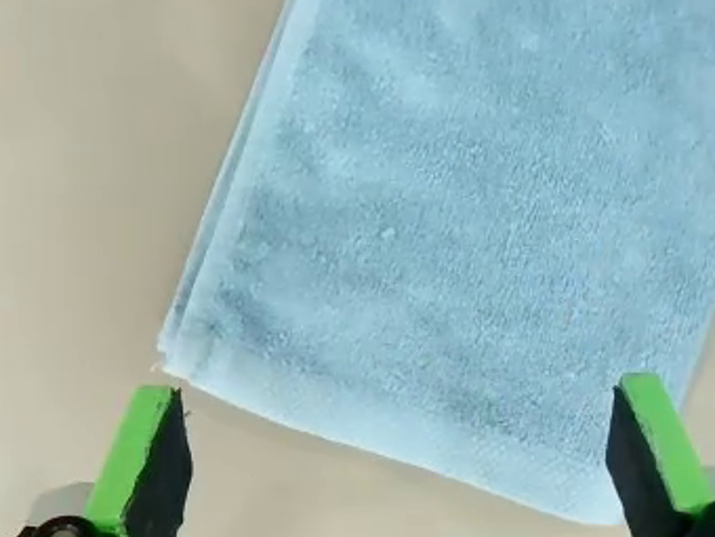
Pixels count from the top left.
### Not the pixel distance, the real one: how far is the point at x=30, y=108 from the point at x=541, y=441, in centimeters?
about 21.1 cm

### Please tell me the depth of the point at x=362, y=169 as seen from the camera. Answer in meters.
about 0.244 m

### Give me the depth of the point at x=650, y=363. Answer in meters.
about 0.250 m

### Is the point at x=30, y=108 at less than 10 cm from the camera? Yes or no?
no

